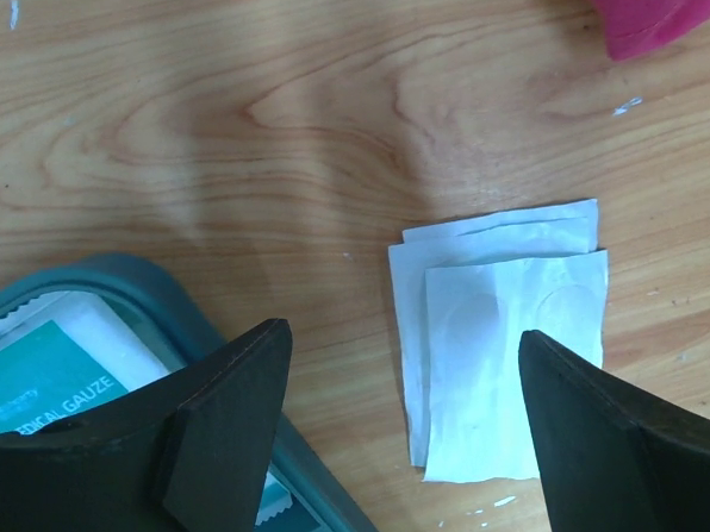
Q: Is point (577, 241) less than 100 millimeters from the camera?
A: No.
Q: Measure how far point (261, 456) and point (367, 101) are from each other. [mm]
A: Around 96 millimeters.
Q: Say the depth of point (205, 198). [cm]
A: It's 14.9 centimeters away.
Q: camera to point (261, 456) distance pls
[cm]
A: Roughly 12.5 centimeters from the viewpoint.
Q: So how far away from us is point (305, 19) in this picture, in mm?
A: Roughly 135 millimeters.
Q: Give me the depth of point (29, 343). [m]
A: I'd estimate 0.141 meters.
